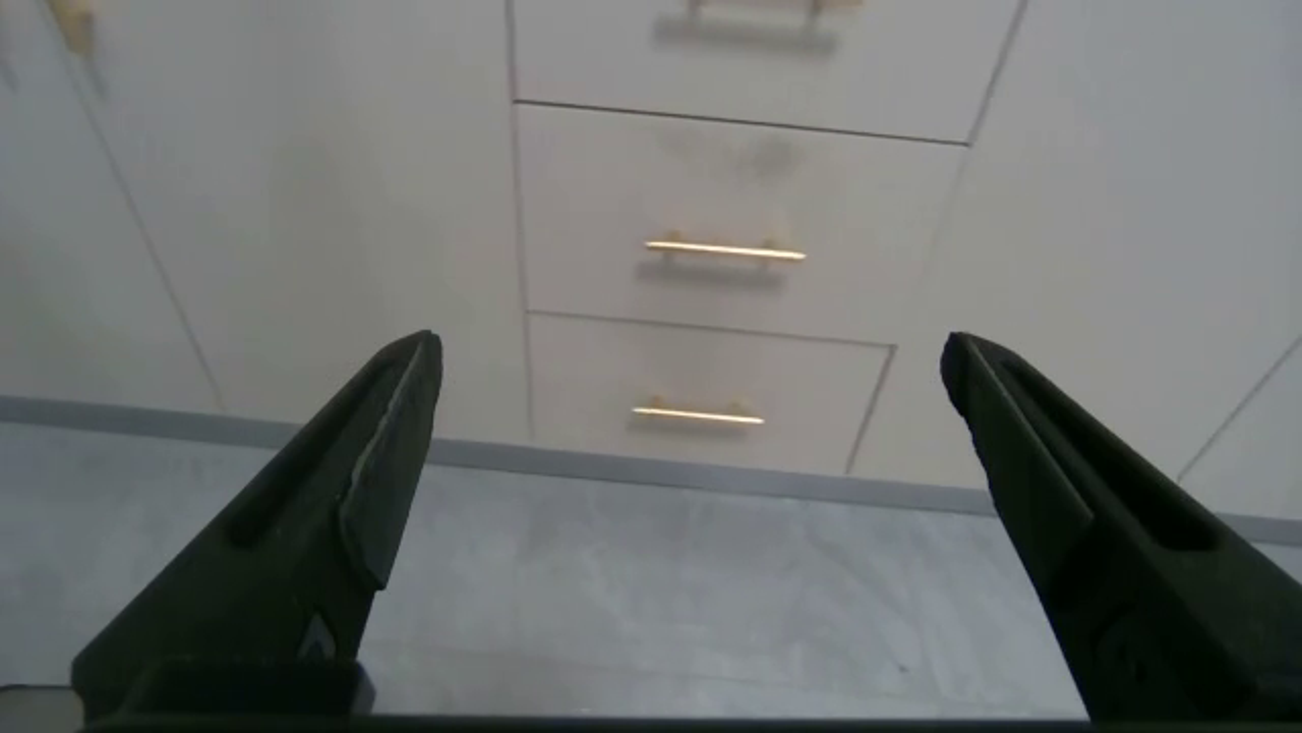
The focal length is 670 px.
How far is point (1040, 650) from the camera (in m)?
0.786
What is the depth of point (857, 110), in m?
0.588
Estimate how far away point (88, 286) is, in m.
0.763
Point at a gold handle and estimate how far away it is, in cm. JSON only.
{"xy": [654, 410], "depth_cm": 83.9}
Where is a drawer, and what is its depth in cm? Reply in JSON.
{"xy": [798, 383], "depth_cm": 80.6}
